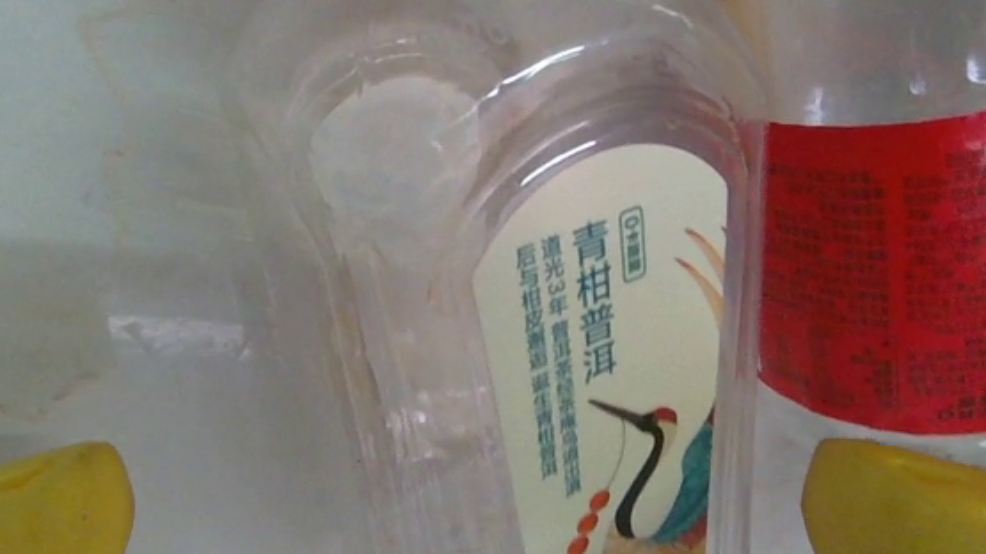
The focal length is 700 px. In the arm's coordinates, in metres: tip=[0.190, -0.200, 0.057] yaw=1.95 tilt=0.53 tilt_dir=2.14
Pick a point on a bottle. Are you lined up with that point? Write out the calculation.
Bottle: at (581, 370)
Spot straight below the gripper: (465, 477)
Gap right in the image ≈ 0.002 m
Gap up in the image ≈ 0.027 m
Image right, in the arm's axes = (cos(yaw), sin(yaw)) = (cos(1.95), sin(1.95)) = (-0.370, 0.929)
Image up, in the arm's axes = (-sin(yaw), cos(yaw)) = (-0.929, -0.370)
Move = gap right · image right + gap up · image up = 0.002 · (-0.370, 0.929) + 0.027 · (-0.929, -0.370) = (-0.026, -0.008) m
Goal = tip + move = (0.190, -0.200) + (-0.026, -0.008) = (0.164, -0.208) m
Distance to move = √((-0.026)² + (-0.008)²) = 0.027 m
Lined up (within 0.02 m)? 0.027 ≥ 0.02, so no
